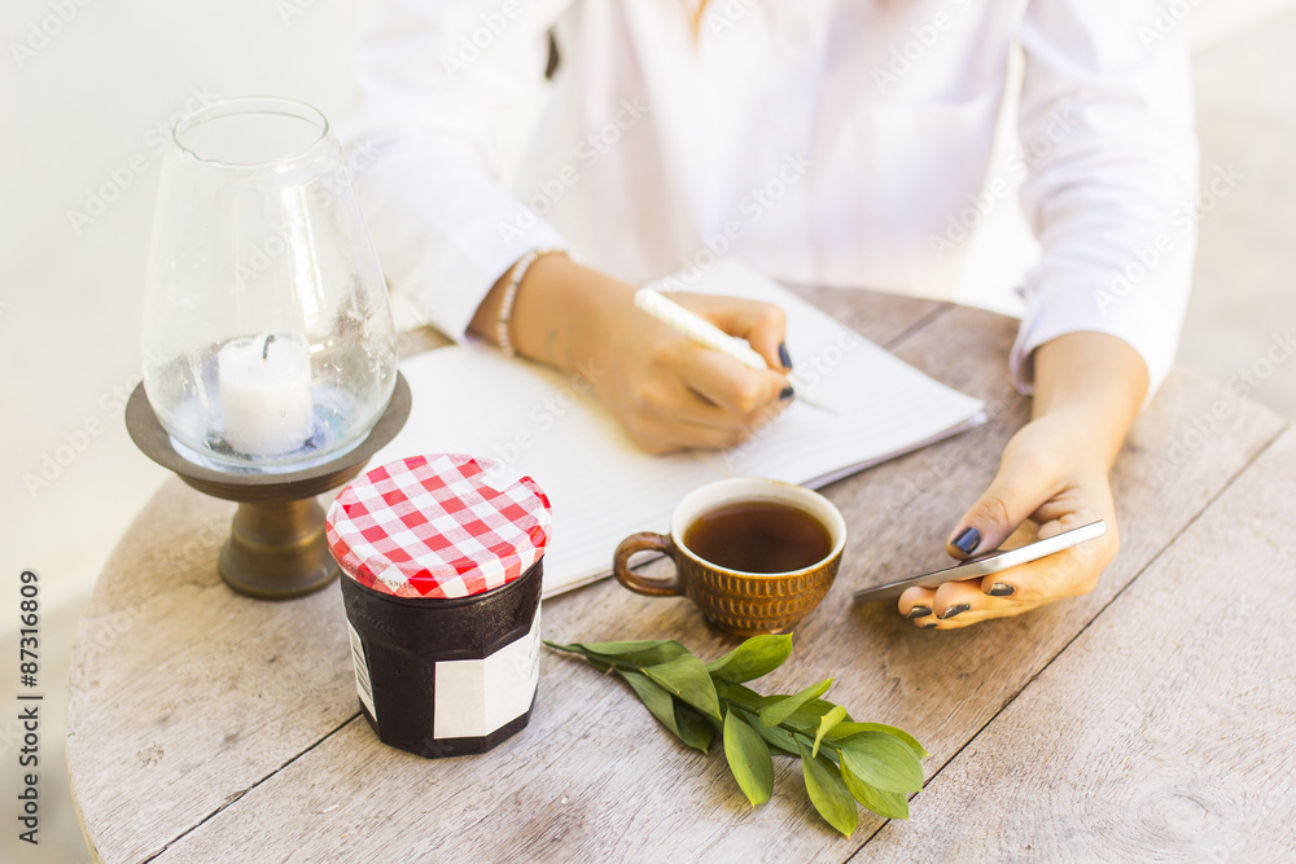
* **the red checkered jar lid at column 437, row 526 max extent:** 8.0 cm
* **the open notebook at column 642, row 479/the red checkered jar lid at column 437, row 526 farther from lens:** the open notebook
* **line length the open notebook at column 642, row 479 to the ceramic coffee cup at column 738, row 586:** 13.0 cm
* **the ceramic coffee cup at column 738, row 586 overall length:** 8.9 cm
